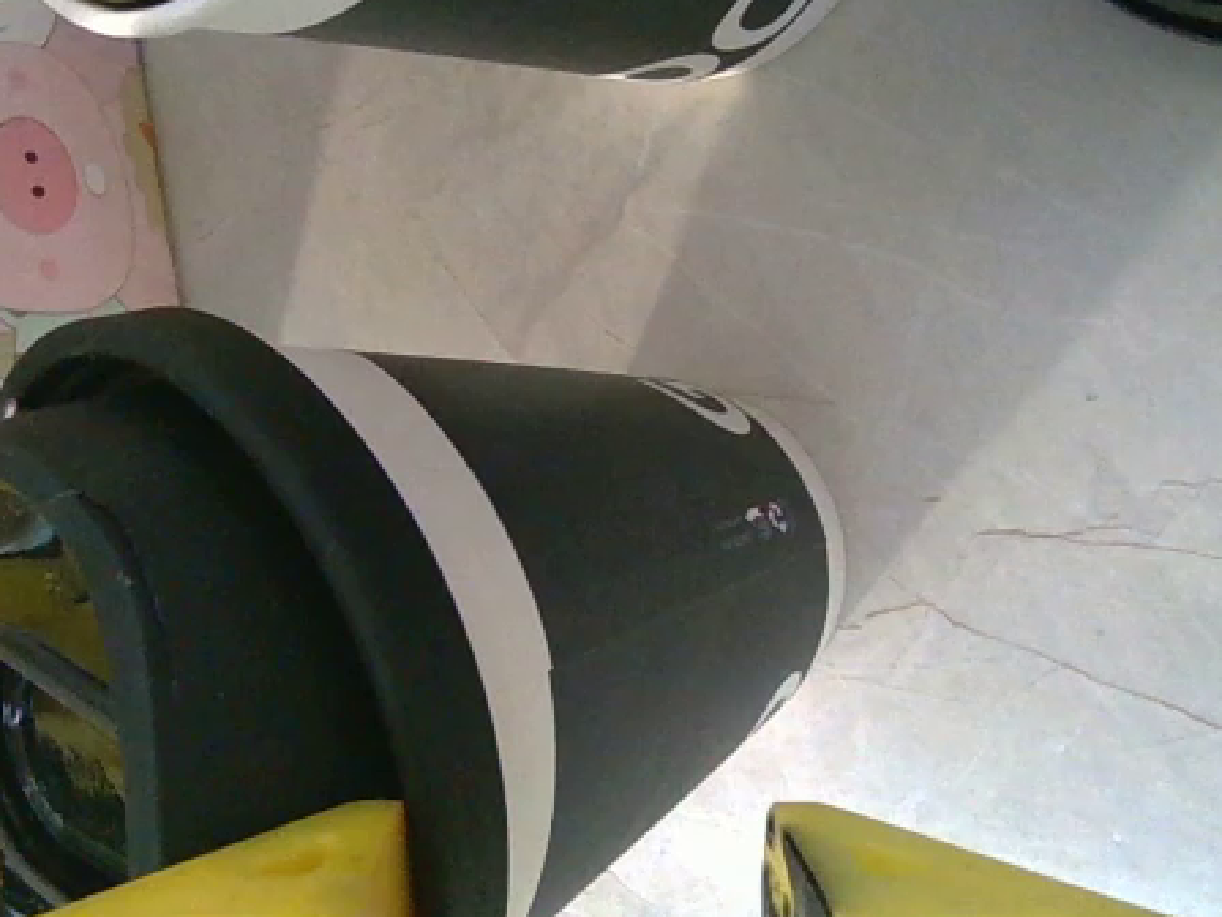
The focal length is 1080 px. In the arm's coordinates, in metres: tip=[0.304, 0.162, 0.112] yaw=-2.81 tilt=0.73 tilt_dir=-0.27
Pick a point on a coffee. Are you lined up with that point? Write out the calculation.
Coffee: pixel (585, 590)
Where the gripper would land, going straight down: (959, 631)
Offset right in the picture ≈ -0.013 m
Offset up in the picture ≈ 0.019 m
Picture right, in the arm's axes = (cos(yaw), sin(yaw)) = (cos(-2.81), sin(-2.81)) = (-0.946, -0.326)
Picture up, in the arm's axes = (-sin(yaw), cos(yaw)) = (0.326, -0.946)
Move = offset right · picture right + offset up · picture up = -0.013 · (-0.946, -0.326) + 0.019 · (0.326, -0.946) = (0.018, -0.014) m
New position = tip + move = (0.304, 0.162) + (0.018, -0.014) = (0.322, 0.148) m
Length of the move = √(0.018² + (-0.014)²) = 0.023 m
Lined up (within 0.02 m)? 0.023 ≥ 0.02, so no
